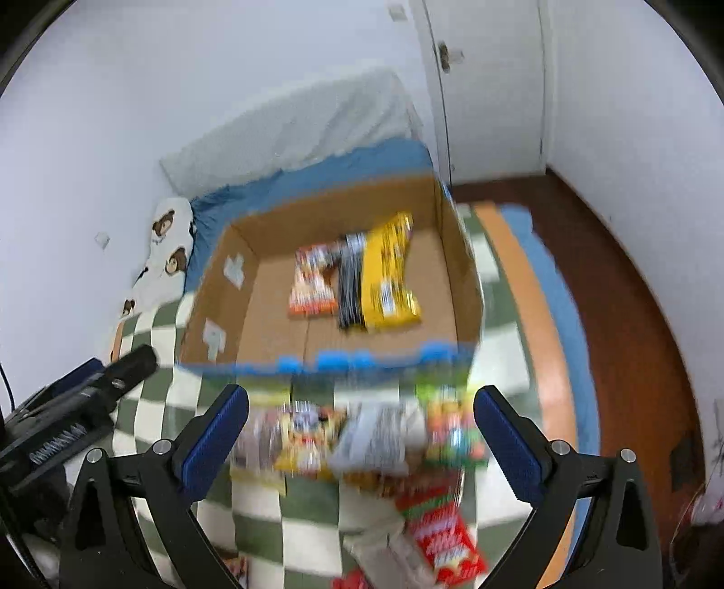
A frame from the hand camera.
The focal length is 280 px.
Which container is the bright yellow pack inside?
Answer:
The yellow pack is inside the cardboard box.
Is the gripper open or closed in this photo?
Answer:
The gripper is open.
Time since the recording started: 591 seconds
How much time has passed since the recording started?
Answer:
591 seconds
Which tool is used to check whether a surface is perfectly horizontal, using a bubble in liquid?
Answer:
A spirit level
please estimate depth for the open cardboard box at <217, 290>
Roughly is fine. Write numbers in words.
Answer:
thirty-six centimetres
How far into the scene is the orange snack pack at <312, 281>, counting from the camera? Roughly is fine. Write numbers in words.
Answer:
thirty-eight centimetres
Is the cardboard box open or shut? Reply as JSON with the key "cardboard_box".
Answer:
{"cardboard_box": "open"}
